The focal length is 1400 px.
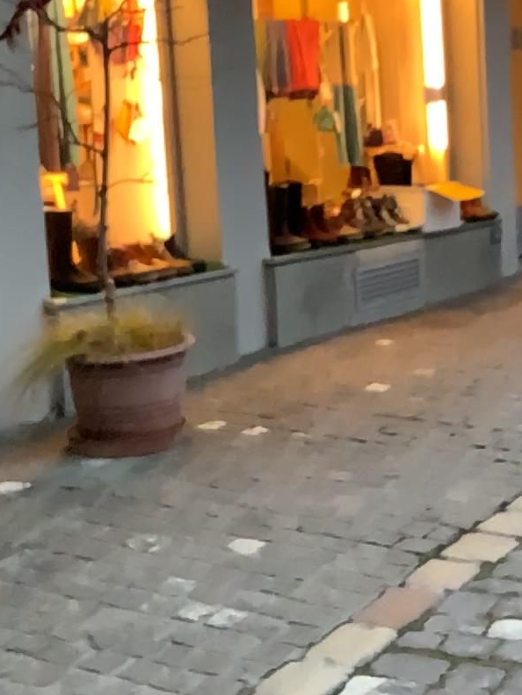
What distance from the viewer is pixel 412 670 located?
3148 millimetres

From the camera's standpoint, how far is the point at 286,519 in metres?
4.14

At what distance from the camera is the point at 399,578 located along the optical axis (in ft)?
12.1

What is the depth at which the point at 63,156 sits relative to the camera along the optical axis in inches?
189

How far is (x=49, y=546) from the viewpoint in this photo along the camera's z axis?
13.3 ft

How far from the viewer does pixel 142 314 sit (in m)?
4.95
